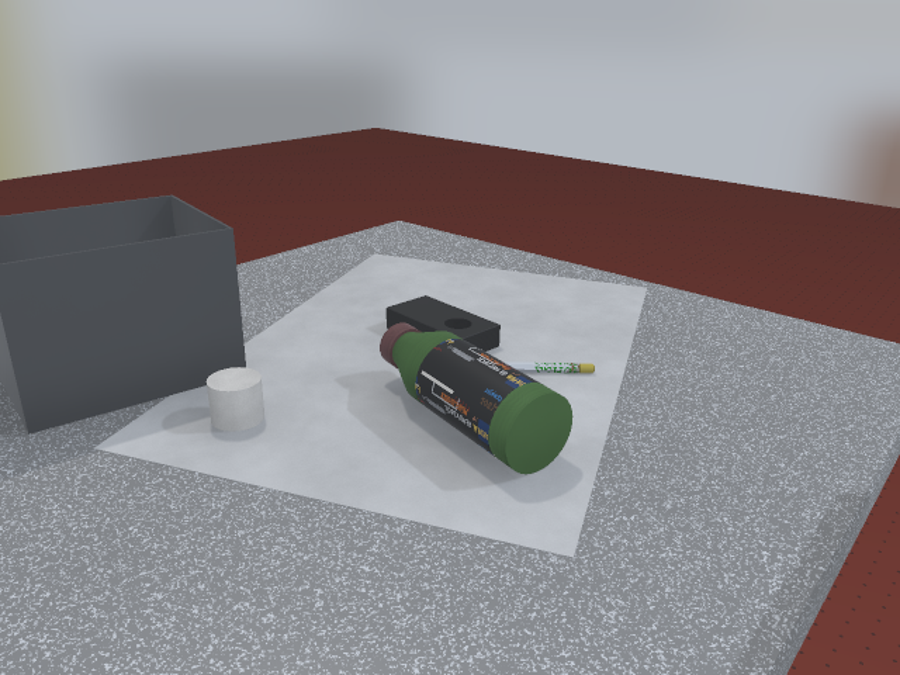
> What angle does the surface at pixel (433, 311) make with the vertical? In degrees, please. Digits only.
90
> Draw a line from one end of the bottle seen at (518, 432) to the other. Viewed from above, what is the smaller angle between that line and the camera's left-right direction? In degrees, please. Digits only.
54
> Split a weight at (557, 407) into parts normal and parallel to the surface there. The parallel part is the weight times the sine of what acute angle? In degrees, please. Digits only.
90
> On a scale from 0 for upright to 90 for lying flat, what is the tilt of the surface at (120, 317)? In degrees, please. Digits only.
0
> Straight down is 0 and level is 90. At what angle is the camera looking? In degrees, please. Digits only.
66
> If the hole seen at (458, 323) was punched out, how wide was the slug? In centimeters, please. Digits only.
2
